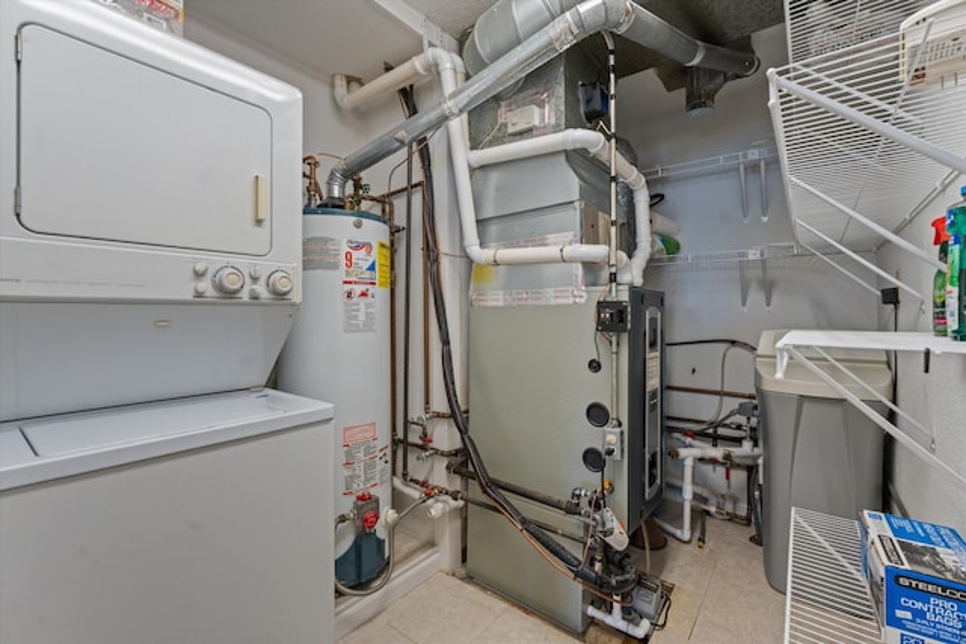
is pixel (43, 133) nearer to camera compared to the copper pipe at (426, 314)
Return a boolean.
True

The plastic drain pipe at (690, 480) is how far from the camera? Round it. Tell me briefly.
Depth: 81 inches.

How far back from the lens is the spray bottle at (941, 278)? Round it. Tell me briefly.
Around 37 inches.

